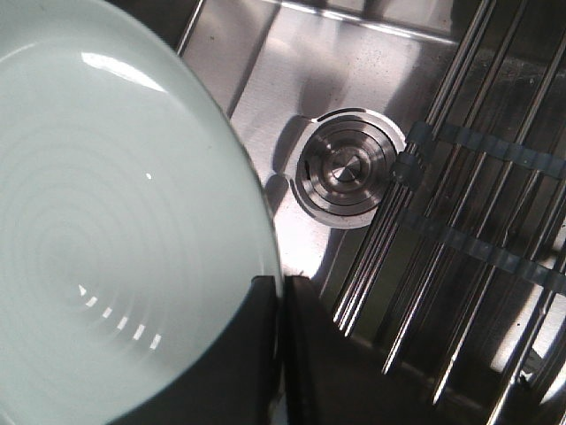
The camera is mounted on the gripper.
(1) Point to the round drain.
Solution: (345,173)
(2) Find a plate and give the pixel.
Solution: (115,230)
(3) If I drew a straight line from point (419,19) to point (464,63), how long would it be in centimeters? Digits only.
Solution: 19.3
